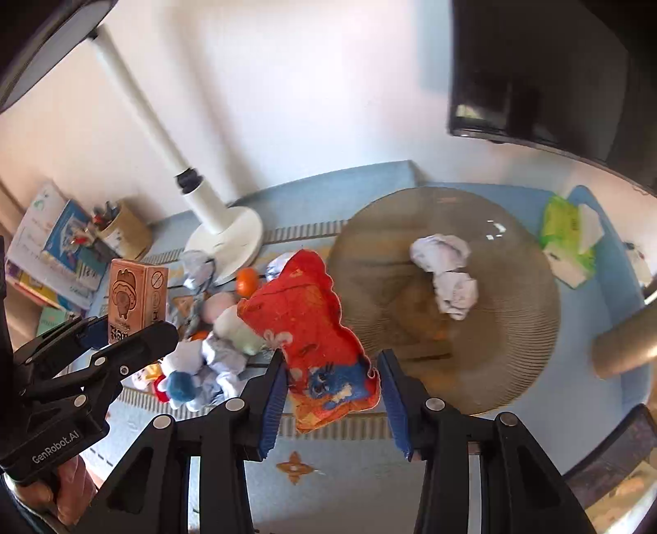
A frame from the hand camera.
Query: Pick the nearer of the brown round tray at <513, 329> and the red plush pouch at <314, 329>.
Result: The red plush pouch
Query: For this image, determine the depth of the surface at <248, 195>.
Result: 0.431m
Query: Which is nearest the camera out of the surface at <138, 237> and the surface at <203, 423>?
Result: The surface at <203, 423>
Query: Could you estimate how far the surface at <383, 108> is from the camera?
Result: 0.279m
